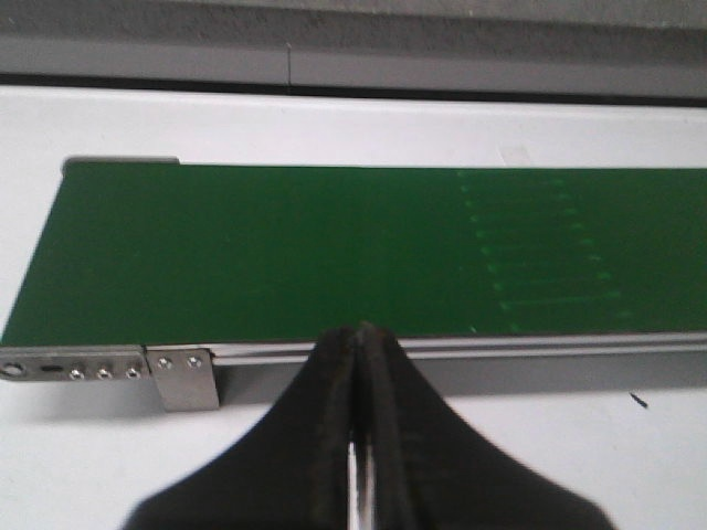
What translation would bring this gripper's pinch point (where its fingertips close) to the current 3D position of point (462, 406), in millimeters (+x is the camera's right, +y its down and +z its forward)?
(74, 78, 254)

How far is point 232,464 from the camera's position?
6.3 centimetres

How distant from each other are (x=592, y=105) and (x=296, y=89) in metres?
0.339

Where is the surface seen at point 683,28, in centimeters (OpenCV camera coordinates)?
(33.3, -21.7, 55.5)

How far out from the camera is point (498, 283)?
35.0 centimetres

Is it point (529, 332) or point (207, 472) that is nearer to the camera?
point (207, 472)

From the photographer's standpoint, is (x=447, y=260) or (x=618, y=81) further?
(x=618, y=81)

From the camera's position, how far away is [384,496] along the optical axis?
6.2 centimetres

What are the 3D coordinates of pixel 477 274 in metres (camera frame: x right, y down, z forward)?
(0.080, 0.021, 0.353)

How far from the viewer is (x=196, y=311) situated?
31.5 cm

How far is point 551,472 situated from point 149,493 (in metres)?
0.243

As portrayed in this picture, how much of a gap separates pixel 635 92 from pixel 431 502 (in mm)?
688

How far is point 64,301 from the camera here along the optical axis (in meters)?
0.313

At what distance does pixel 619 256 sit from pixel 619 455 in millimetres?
130

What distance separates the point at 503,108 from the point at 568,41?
91 millimetres

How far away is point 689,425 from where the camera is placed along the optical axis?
0.374 meters

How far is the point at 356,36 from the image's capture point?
0.538 m

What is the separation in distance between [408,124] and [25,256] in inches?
14.59

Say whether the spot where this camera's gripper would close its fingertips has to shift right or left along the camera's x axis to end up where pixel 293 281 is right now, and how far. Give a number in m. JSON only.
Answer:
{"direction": "left", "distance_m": 0.037}

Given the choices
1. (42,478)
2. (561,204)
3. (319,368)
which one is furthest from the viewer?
(561,204)

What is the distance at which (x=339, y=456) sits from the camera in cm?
6.6

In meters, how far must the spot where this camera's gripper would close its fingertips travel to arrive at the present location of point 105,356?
0.223

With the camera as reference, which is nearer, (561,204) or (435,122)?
(561,204)

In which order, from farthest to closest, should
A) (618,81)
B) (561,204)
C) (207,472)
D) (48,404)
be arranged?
1. (618,81)
2. (561,204)
3. (48,404)
4. (207,472)

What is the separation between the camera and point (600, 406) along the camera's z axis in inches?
14.89

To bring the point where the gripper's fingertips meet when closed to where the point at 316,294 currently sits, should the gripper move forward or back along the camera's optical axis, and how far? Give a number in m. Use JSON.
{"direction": "forward", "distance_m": 0.215}

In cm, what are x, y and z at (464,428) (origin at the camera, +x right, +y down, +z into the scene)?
(1.5, 2.5, 7.4)
